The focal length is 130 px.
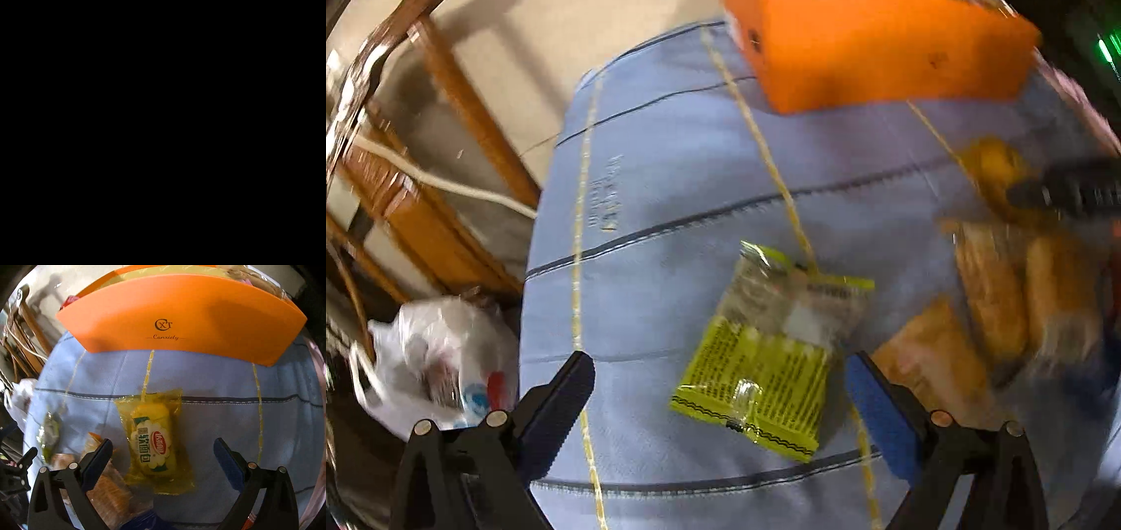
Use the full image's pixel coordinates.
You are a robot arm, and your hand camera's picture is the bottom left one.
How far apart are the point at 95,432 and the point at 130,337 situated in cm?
13.5

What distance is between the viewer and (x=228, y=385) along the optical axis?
138mm

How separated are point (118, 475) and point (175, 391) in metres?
0.119

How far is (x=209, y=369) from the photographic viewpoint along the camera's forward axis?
0.489ft

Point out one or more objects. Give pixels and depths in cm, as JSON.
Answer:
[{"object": "yellow soft-bread packet", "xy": [153, 440], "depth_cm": 11.5}]

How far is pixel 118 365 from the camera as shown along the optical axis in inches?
6.86

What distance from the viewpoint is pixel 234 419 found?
0.405 ft

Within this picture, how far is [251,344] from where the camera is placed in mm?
111

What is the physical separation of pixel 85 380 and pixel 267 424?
26.9cm

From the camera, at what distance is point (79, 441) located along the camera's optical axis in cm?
14.3

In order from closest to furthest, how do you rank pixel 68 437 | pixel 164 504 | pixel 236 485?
pixel 236 485
pixel 164 504
pixel 68 437

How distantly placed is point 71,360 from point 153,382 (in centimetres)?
20.0

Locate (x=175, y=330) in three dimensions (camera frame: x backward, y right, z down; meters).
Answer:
(-0.129, 0.013, -0.084)

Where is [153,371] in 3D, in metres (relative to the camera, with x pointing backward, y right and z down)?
(-0.161, -0.013, -0.041)

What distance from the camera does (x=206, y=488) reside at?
0.105 metres

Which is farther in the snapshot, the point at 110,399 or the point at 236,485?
the point at 110,399

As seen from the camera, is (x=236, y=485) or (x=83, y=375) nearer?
(x=236, y=485)

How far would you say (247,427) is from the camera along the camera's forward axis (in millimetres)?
117
